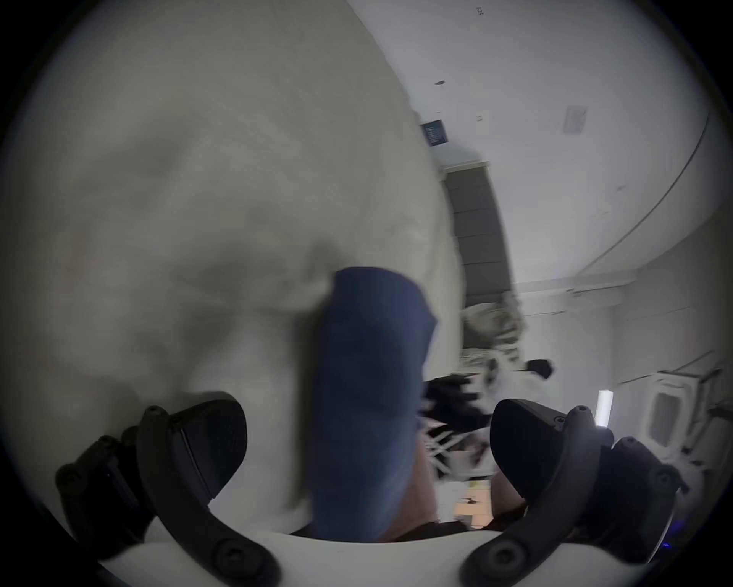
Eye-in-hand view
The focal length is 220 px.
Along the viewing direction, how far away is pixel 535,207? 1467 mm from the camera.
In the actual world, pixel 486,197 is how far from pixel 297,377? Roughly 1306 mm.
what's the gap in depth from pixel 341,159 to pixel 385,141 I'd say 102 mm.
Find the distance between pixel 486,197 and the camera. Estimated at 1026 mm.
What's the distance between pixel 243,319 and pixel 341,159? Close to 139 mm.
